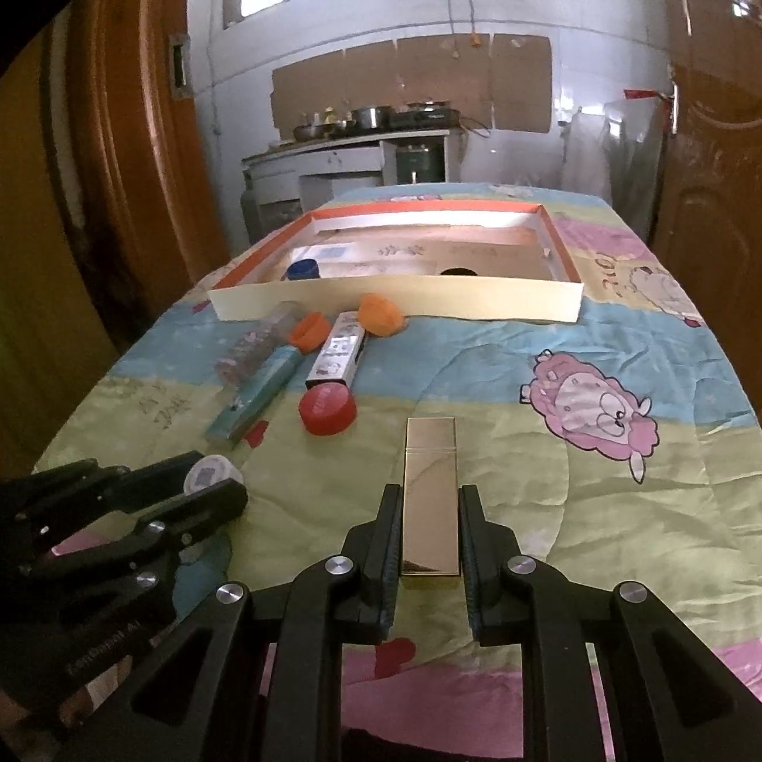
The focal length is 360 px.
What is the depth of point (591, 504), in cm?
14.2
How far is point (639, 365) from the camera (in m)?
0.207
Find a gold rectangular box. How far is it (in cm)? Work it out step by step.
Pixel: (430, 499)
Opposite edges: (402, 497), (458, 497)
Span in pixels = 458 - 402 = 56 px
True span ≈ 1.7 cm
Depth = focal length × true span / span in pixels = 360 × 1.7 / 56 = 10.9 cm
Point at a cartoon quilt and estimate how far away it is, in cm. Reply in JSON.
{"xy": [587, 469], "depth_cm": 15.6}
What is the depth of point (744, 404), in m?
0.179
